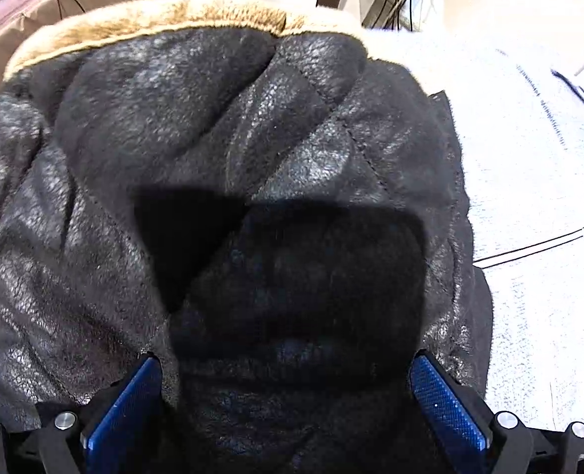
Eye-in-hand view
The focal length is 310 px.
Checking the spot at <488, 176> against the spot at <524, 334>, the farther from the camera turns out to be the spot at <488, 176>.
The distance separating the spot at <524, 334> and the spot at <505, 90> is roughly 282mm.
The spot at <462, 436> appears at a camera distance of 67mm.
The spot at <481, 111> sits 258mm from the camera.
